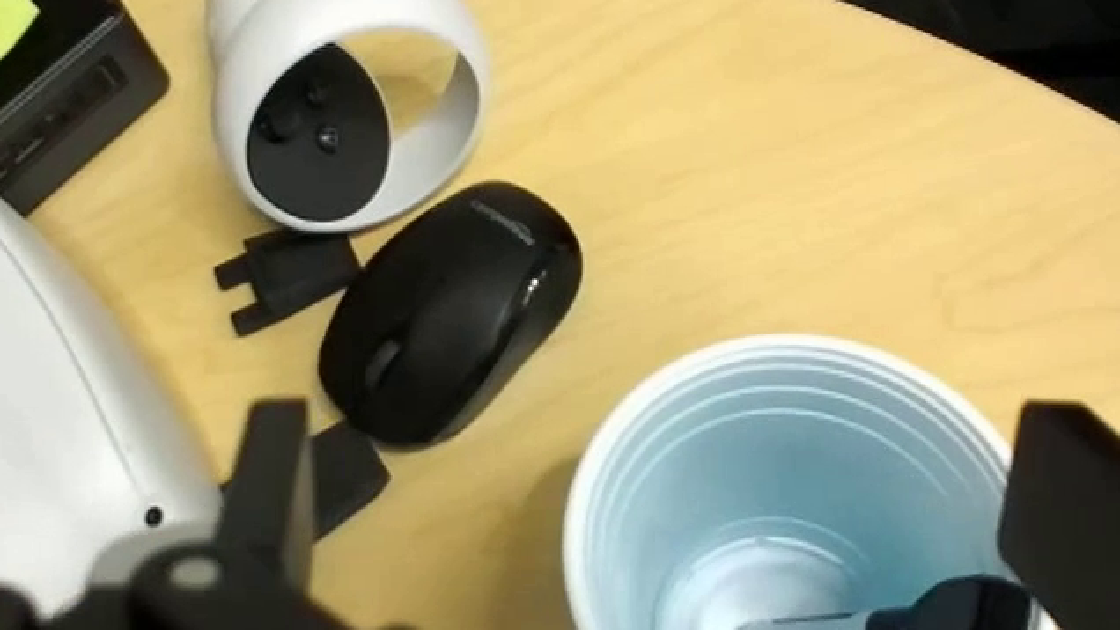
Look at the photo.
### Does dragging the white controller leftward take it away from the middle of the image? Answer in JSON.
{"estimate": "yes"}

### Going from the top of the image toward the bottom, which do you get to later: the black mouse or the white controller? Answer in JSON.
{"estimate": "the black mouse"}

